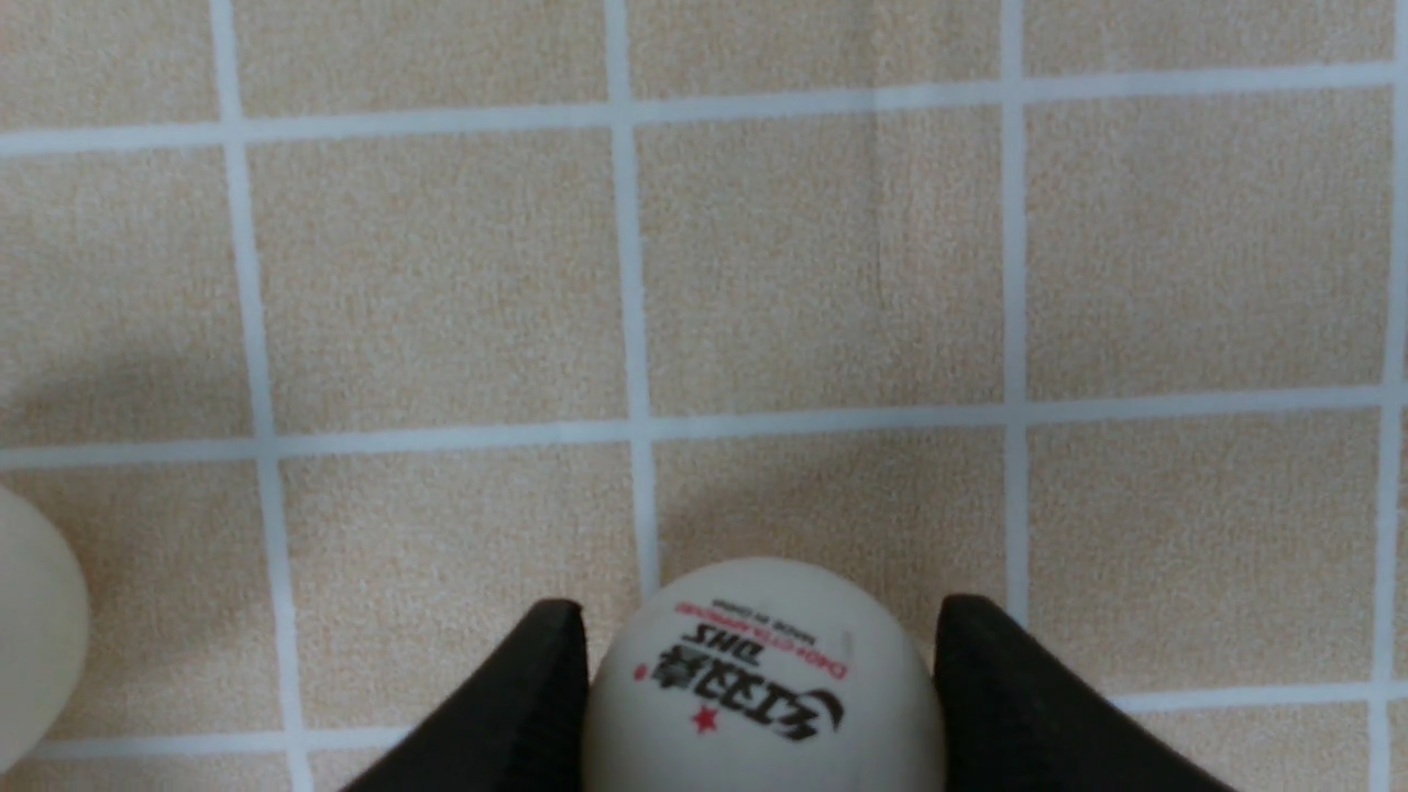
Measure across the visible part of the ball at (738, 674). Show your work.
Real size ~ 3.4 cm
Edges: (596, 674), (928, 674)
Apparent size = 928 - 596 = 332 px
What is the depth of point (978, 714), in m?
0.099
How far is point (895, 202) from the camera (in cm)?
12.3
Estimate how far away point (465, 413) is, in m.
0.126
